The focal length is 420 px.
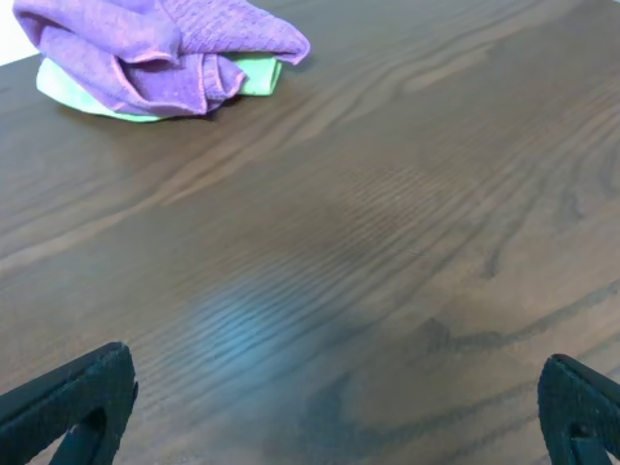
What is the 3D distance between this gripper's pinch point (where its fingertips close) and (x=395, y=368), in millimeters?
131

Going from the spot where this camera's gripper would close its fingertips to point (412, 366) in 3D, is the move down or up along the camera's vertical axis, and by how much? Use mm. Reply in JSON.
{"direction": "down", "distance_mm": 35}

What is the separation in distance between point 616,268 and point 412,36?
11.99 inches

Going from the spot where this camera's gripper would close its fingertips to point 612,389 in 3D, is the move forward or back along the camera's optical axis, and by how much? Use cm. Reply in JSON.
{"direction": "back", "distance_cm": 2.3}

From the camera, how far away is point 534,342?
0.212 meters

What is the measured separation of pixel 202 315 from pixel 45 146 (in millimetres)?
252

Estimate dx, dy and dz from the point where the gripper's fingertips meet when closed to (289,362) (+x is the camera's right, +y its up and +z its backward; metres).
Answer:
(-0.016, -0.035, -0.130)

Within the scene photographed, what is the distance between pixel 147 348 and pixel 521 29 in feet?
1.452

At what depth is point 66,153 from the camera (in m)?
0.374

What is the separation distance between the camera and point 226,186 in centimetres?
32.0

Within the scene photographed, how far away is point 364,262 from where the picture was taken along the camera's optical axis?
25.9 centimetres

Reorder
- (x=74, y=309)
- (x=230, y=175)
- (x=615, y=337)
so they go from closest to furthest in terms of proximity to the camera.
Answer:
(x=615, y=337) < (x=74, y=309) < (x=230, y=175)

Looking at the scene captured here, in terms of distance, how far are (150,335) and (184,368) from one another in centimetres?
3.2

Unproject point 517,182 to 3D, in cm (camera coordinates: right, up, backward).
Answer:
(14.4, 3.4, -28.2)

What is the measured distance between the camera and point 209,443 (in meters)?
0.205

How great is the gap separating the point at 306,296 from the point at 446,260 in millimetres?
87

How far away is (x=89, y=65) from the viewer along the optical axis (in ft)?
1.105

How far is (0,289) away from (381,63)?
0.358 m

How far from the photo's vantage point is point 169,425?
21.4 cm

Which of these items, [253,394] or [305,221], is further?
[305,221]

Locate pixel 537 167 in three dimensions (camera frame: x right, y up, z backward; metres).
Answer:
(0.163, 0.047, -0.288)

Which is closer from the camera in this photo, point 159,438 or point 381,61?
point 159,438

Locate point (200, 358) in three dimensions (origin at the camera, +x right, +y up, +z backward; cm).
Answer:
(-6.0, -6.9, -23.5)

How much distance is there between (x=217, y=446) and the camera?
0.671 feet

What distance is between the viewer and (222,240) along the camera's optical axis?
0.286 meters

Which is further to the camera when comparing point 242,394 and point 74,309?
point 74,309

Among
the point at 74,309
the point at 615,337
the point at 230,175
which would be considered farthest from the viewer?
the point at 230,175
